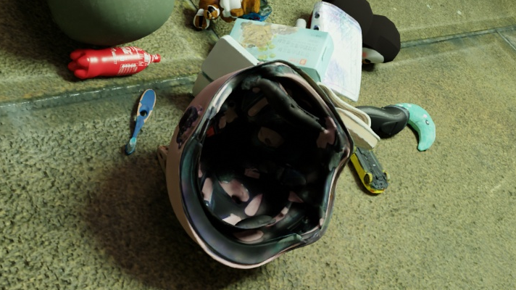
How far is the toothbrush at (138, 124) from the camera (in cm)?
92.7
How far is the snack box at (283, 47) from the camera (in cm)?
109.4
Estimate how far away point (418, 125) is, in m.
1.254
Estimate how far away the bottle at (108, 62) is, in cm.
96.8
